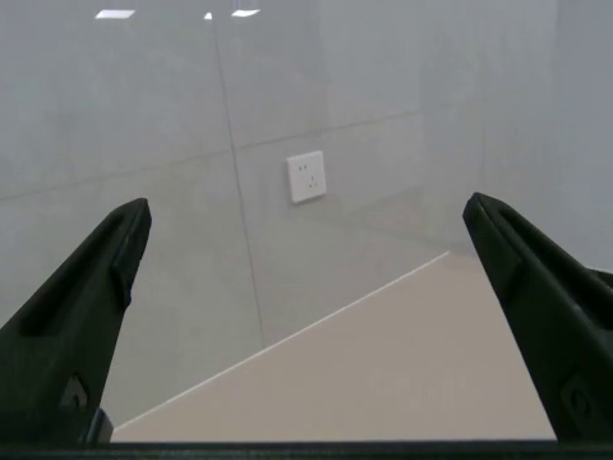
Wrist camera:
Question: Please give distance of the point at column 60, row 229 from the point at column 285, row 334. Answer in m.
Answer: 0.449 metres

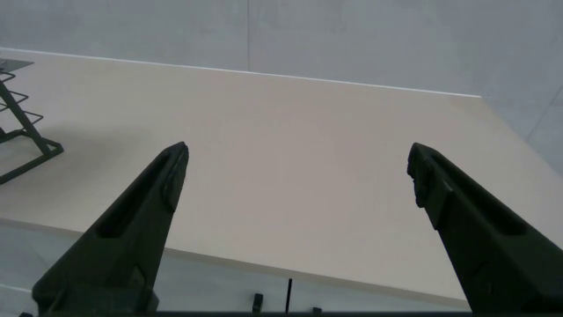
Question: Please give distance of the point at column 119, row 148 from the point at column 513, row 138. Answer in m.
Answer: 0.706 metres

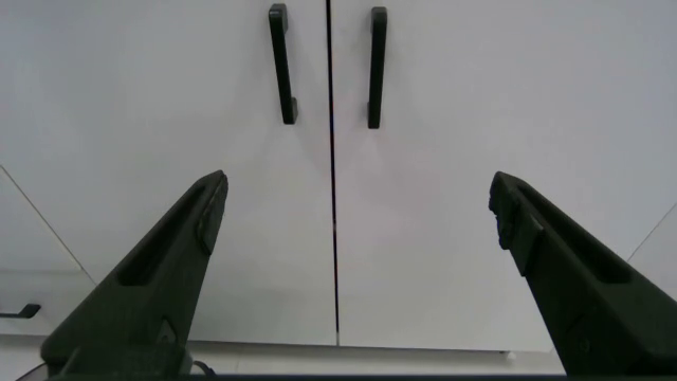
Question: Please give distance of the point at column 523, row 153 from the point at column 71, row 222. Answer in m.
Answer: 0.554 metres

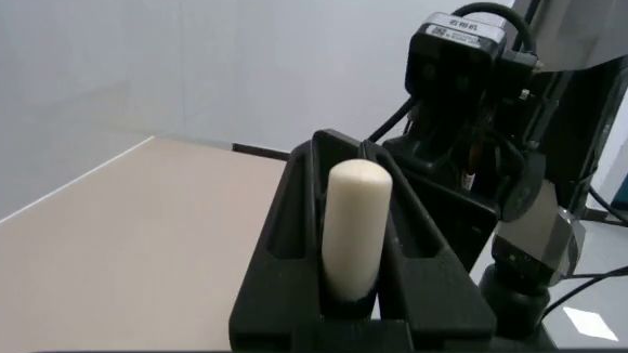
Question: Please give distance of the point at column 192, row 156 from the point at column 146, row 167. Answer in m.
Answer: 0.117 metres

